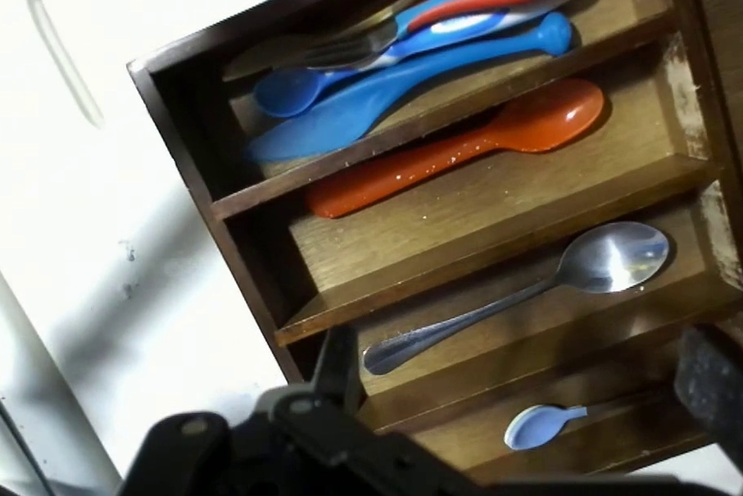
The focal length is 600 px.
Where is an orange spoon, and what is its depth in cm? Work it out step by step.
Location: (549, 119)
Edge pixels: (316, 215), (604, 95)
Size in the image = √((604 − 316)² + (215 − 95)²) = 312 px
Real size ≈ 16.0 cm
Depth = focal length × real size / size in the image = 600 × 16.0 / 312 = 30.8 cm
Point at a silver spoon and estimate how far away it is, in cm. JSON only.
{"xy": [613, 259], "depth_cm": 33.0}
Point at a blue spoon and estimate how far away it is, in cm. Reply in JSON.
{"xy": [288, 93], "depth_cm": 30.0}
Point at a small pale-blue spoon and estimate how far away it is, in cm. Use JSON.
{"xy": [536, 427], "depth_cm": 36.2}
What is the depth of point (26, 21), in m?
0.360
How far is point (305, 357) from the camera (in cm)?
31.4
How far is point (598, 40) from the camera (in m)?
0.271
